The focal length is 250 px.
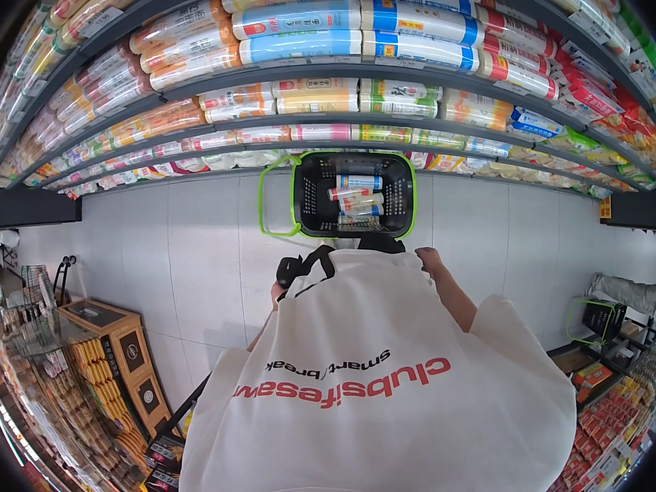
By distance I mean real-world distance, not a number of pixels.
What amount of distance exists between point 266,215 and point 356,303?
1.270 m

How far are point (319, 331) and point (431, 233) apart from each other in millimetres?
1316

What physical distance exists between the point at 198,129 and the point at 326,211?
0.841 meters

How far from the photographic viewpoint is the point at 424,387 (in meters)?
0.187

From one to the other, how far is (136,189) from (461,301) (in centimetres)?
217.8

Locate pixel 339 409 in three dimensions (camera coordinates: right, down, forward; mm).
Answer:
(11, 153, 198)

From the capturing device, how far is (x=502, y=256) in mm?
1440

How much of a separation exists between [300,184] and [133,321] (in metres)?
1.792

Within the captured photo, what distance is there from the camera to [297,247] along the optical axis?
1.638 m

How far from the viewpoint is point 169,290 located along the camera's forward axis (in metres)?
1.648

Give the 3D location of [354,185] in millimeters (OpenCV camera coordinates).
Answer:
(145, -330, 1340)

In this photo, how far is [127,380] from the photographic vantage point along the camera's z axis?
1.338m

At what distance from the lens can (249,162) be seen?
129.1 centimetres

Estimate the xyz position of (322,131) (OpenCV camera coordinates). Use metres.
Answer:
(-0.023, -0.472, 0.965)

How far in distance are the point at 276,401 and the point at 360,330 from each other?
138 mm

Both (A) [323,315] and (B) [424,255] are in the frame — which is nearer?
(A) [323,315]

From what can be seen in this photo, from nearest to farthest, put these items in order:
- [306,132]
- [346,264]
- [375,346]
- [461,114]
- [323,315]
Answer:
[375,346] → [323,315] → [346,264] → [461,114] → [306,132]

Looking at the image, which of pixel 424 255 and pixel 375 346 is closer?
pixel 375 346

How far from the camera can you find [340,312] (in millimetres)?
359

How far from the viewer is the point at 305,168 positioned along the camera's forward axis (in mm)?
1055

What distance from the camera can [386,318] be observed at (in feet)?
0.958

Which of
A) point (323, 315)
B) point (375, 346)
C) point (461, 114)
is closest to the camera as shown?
point (375, 346)

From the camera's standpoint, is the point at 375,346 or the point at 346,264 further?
the point at 346,264
